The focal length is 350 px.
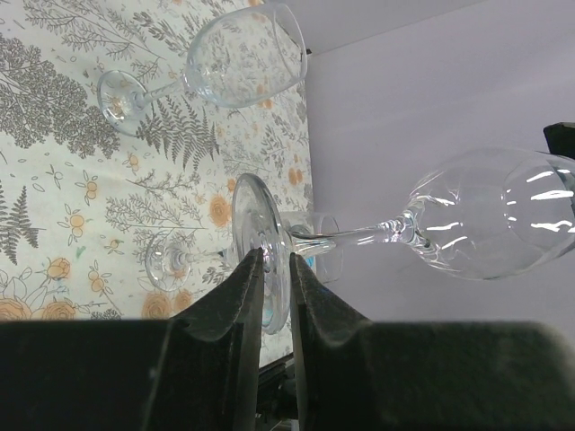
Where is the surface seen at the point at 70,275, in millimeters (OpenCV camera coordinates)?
(-180, 48, 299)

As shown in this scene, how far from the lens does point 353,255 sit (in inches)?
32.81

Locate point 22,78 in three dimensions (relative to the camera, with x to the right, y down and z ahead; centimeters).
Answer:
(-21.0, -11.4, 28.3)

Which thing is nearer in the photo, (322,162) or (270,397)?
(270,397)

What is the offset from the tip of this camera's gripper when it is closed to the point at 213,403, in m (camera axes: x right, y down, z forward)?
(-0.009, 0.011, -0.095)

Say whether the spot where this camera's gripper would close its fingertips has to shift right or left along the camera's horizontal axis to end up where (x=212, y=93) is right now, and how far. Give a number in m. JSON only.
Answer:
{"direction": "left", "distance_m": 0.058}

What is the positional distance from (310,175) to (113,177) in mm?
556

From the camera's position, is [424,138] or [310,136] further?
[310,136]

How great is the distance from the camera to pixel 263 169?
2.092 feet

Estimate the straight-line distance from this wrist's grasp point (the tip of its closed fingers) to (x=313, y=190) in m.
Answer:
0.759

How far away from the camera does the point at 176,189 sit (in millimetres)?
429

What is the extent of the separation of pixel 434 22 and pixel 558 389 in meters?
0.993

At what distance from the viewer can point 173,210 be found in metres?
0.420

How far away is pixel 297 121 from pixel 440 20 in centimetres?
41.7

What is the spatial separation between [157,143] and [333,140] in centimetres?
56.6

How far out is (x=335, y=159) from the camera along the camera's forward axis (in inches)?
34.76

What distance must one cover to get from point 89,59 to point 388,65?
0.728m

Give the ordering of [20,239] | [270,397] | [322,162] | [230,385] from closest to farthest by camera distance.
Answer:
[230,385] < [20,239] < [270,397] < [322,162]

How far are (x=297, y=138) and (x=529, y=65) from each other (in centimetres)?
49.9

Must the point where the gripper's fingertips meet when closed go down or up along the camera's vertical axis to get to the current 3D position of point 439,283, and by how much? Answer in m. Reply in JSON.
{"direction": "down", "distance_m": 0.119}

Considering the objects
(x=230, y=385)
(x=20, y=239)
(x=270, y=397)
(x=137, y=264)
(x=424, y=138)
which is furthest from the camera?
(x=424, y=138)

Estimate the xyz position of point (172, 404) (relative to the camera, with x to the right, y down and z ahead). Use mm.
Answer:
(-11, 19, 35)

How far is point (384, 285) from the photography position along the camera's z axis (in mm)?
796

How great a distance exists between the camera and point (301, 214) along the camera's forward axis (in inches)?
28.29

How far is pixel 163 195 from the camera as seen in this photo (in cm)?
40.9

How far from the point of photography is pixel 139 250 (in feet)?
1.209

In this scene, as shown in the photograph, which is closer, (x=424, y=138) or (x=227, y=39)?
(x=227, y=39)
